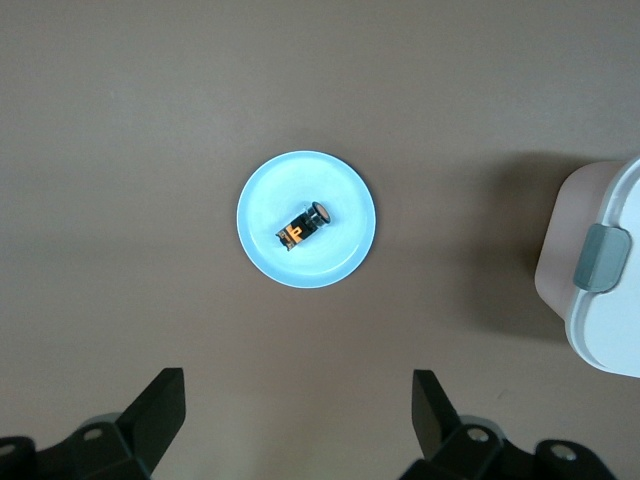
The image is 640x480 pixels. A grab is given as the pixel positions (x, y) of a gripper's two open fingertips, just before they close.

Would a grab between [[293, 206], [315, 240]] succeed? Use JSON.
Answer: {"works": true}

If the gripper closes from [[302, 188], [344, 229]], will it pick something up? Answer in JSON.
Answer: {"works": true}

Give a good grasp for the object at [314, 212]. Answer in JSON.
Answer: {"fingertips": [[292, 209], [316, 238]]}

